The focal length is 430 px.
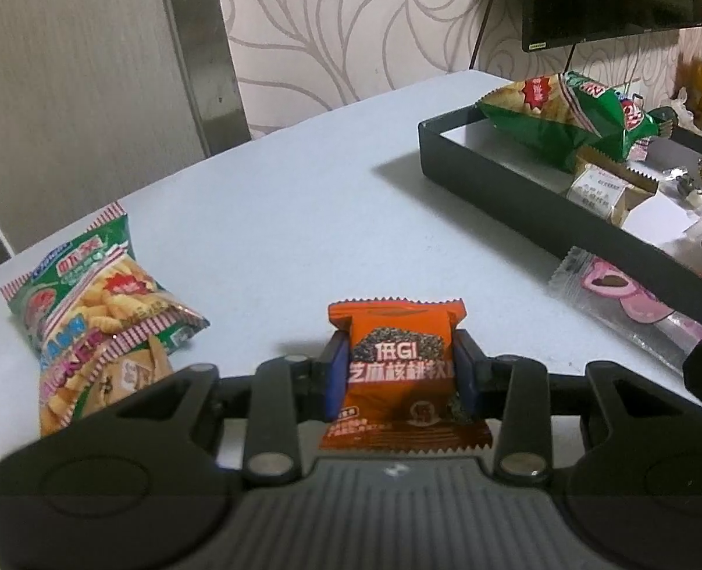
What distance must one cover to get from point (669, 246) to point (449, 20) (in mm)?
516

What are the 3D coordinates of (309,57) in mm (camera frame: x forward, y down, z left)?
(499, -288, 60)

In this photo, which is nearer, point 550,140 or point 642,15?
point 550,140

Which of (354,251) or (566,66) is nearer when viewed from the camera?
(354,251)

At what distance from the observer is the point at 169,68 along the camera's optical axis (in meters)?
0.380

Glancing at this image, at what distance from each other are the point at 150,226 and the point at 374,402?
260 mm

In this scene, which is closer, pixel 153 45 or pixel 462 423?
pixel 462 423

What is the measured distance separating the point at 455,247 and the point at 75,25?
409 mm

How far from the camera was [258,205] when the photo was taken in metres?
0.312

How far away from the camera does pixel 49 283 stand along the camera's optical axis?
0.633ft

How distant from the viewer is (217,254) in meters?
0.276

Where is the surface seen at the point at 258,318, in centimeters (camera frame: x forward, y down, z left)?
(22.9, 1.8, 5.0)

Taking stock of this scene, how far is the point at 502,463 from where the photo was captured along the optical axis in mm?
62

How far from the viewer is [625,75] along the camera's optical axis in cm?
84.6

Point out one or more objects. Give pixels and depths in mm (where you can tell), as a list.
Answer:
- pale blue table (287, 202): 310 mm
- tray (508, 167)
- orange snack packet (399, 342): 146 mm

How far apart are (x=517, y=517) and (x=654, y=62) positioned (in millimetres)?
1357

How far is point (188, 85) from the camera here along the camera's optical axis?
0.398m

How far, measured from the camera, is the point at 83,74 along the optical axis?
33.7 centimetres
